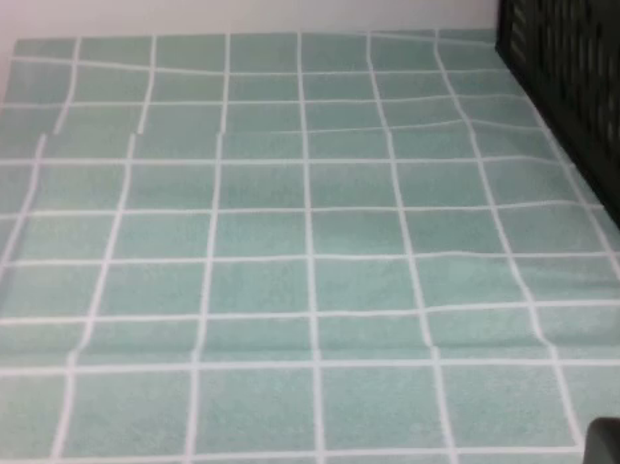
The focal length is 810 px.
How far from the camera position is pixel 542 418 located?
31.9cm

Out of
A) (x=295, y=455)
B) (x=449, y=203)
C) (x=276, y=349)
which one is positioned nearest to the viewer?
(x=295, y=455)

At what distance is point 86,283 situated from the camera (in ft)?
1.272

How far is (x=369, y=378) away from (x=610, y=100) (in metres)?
0.196

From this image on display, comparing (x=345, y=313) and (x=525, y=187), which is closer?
(x=345, y=313)

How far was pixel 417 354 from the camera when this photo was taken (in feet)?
1.137

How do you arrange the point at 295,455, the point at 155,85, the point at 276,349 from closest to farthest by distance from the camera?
the point at 295,455
the point at 276,349
the point at 155,85

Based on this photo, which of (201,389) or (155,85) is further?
(155,85)

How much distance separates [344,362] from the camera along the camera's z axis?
0.344m

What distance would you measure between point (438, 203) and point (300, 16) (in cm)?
21.7

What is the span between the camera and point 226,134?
0.491m

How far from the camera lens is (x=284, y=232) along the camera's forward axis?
41.4cm

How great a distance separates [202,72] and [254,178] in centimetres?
13.2

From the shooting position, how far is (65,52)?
55.6cm

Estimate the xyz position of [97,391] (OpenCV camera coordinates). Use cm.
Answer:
(-8.7, 6.6, 33.4)

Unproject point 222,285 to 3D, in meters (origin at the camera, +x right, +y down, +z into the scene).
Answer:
(-0.042, 0.026, 0.384)

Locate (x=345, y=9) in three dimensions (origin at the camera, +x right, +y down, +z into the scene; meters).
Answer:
(0.026, -0.157, 0.581)

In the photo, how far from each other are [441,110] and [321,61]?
0.100 m

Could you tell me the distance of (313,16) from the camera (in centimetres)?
58.2

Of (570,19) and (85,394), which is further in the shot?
(570,19)

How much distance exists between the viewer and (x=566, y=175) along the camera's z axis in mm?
451

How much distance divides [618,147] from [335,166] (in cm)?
15.1

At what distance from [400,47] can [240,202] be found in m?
0.213
